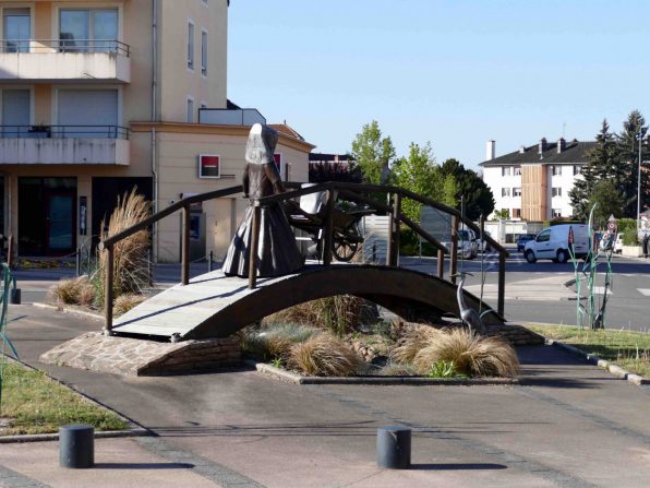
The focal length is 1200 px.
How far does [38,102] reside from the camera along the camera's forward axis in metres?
45.1

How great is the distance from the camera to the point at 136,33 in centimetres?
4515

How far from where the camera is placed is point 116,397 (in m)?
11.5

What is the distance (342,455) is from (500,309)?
8829mm

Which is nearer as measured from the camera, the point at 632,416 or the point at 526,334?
the point at 632,416

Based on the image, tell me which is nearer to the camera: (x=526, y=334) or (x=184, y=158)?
(x=526, y=334)

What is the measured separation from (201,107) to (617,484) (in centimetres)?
4233

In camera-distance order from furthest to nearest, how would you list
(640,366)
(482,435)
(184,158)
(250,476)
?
(184,158) → (640,366) → (482,435) → (250,476)

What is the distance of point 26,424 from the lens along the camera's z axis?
384 inches

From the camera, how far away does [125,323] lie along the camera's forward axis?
47.2ft

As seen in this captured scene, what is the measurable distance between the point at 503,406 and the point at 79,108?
35739 millimetres

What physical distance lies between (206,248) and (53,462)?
36.7m

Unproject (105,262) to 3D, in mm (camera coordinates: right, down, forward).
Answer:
(-3758, 317, 20496)

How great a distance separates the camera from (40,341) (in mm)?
16294

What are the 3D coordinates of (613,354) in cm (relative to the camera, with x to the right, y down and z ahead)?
(393, 150, 1630)

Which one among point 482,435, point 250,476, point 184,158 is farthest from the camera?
point 184,158

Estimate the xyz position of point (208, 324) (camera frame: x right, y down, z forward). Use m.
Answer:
(-1.34, 0.93, 13.79)

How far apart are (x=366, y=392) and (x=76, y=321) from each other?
8.21 metres

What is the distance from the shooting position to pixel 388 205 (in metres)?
16.9

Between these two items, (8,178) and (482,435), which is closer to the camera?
(482,435)

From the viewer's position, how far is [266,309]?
14.4 m

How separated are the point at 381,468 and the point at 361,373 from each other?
4.68 m

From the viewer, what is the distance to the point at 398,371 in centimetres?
1377
